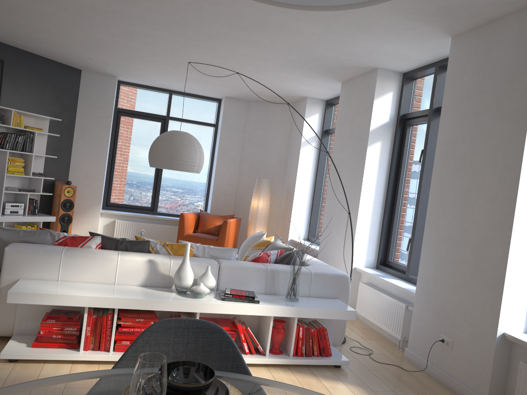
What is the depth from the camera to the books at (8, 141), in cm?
670.4
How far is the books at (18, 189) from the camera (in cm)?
704.5
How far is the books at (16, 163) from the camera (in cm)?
690.0
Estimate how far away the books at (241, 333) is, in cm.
368.0
